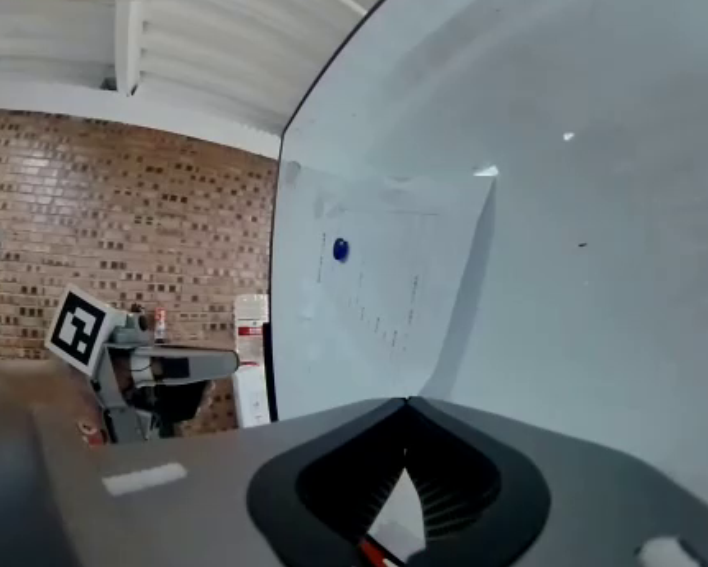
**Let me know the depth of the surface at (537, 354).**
121 millimetres.

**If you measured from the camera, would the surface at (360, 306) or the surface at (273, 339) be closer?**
The surface at (360, 306).

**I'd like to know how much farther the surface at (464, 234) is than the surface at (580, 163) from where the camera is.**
73 millimetres.

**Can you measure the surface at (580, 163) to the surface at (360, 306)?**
243 millimetres.

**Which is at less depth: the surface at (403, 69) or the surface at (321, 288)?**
The surface at (403, 69).

